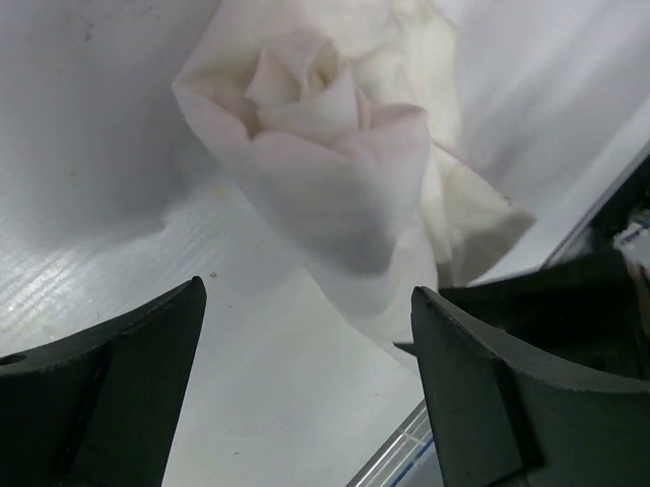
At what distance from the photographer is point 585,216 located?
1.396 feet

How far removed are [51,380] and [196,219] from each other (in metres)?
0.119

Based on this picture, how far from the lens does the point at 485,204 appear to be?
0.256m

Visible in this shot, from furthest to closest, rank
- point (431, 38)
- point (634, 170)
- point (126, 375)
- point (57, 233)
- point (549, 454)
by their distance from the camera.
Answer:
point (634, 170) → point (431, 38) → point (57, 233) → point (126, 375) → point (549, 454)

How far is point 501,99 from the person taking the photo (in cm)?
26.4

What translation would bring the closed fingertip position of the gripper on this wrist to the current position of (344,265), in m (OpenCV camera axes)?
(0.016, -0.009, 0.033)

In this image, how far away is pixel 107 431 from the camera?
0.084m

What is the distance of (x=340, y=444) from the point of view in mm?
339

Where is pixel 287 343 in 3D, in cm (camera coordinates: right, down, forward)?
(-2.2, 6.1, 24.8)

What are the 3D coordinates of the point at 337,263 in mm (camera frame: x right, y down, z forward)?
(6, 8, 181)

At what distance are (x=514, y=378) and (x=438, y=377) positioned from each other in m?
0.048

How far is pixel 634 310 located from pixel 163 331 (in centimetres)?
20.3

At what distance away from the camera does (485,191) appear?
25.3 centimetres

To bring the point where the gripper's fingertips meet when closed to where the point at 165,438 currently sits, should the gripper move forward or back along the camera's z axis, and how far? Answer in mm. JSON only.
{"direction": "back", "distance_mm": 35}

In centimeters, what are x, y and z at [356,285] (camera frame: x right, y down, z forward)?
(1.6, 1.9, 19.1)

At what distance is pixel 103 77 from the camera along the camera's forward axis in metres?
0.137

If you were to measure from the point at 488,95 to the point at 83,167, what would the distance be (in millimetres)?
234

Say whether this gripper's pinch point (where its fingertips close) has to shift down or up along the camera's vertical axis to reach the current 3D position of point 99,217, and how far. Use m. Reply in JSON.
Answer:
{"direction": "up", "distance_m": 0.029}

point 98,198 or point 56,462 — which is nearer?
point 56,462

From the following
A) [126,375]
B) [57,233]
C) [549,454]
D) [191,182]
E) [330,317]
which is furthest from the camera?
[330,317]

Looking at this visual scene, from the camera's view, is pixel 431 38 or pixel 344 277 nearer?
pixel 344 277

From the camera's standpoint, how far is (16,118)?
0.423ft

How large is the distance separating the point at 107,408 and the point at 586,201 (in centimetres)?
46.6

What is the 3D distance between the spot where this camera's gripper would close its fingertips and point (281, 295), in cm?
8.1

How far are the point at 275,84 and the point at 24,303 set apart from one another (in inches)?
5.16

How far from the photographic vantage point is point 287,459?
30.3 cm

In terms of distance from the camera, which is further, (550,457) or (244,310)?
(244,310)
